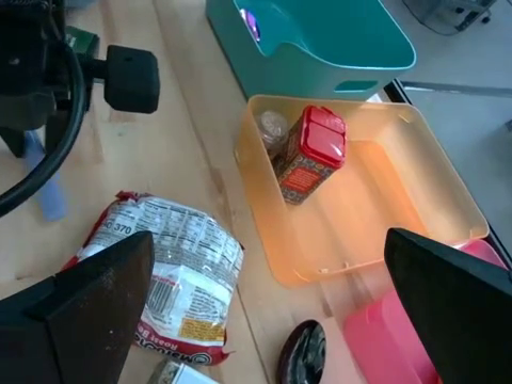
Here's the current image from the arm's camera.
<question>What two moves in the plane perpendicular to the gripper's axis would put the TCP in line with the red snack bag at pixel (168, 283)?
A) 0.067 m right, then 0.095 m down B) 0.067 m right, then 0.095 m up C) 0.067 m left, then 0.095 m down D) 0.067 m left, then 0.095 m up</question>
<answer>C</answer>
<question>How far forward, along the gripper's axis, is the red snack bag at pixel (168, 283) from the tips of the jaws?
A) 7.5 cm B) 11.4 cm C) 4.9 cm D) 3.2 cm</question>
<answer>B</answer>
